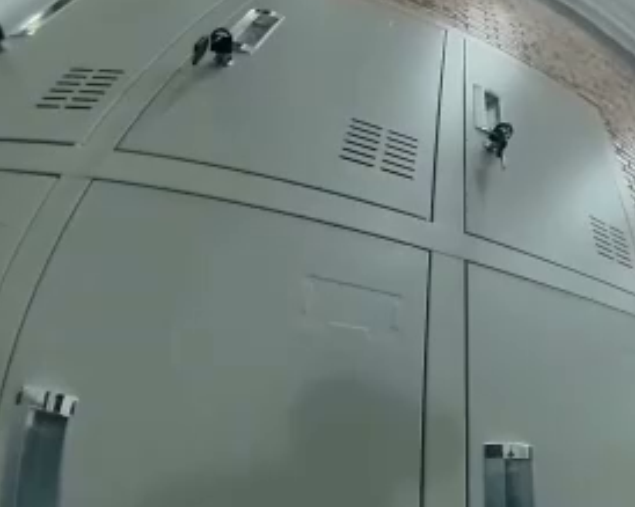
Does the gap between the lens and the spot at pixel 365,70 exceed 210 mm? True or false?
true
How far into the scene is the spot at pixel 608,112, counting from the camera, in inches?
79.0 in
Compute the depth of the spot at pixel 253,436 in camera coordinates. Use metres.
0.188 m
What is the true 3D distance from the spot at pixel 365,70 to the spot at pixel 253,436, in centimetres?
38.7 cm
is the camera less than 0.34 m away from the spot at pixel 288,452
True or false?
true
